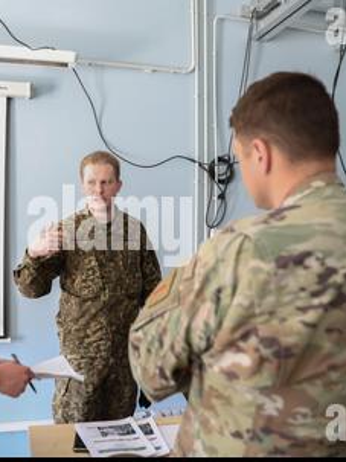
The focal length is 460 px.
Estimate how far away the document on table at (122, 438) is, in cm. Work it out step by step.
Edge pixels: (76, 437), (162, 433)
True size ≈ 24.3 cm
Size in pixels = √((162 − 76)² + (437 − 433)²) = 86 px
Distance from the camera = focal length × true size / size in pixels = 460 × 24.3 / 86 = 130.0 cm
